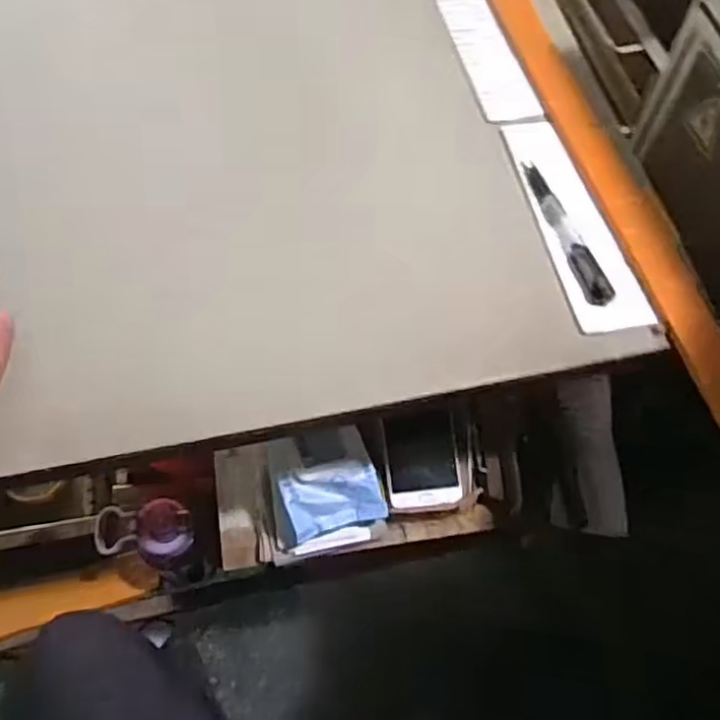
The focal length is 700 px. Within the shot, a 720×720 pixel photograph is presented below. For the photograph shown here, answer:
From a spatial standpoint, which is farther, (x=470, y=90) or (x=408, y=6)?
(x=408, y=6)

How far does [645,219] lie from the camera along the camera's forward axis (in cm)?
55.0

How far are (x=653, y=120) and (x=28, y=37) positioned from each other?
0.582m

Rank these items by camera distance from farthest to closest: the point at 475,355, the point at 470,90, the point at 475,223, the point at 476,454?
the point at 476,454, the point at 470,90, the point at 475,223, the point at 475,355

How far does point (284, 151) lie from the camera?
31.56 inches

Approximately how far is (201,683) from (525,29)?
103.2 centimetres

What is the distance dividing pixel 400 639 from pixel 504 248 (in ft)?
1.837

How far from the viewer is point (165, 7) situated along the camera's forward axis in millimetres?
723

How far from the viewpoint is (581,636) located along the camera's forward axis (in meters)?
0.782

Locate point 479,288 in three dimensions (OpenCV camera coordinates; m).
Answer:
(0.091, -0.054, 0.541)

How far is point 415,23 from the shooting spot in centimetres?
77.0

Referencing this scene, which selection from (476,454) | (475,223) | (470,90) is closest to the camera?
(475,223)

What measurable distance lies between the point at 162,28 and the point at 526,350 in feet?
1.677

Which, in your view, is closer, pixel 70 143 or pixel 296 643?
pixel 70 143

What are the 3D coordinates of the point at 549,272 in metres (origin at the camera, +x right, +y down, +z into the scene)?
(0.144, -0.066, 0.544)

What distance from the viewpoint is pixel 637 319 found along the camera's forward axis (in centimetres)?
52.0

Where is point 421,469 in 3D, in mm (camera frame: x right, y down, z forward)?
(61, 109, 694)

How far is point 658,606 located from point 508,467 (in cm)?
22.4

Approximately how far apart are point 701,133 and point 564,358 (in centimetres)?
25.6

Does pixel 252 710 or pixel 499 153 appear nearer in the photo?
pixel 499 153

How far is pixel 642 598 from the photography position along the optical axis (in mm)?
744

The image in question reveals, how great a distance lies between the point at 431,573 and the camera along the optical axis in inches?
35.17

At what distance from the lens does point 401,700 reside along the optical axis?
86.4 centimetres
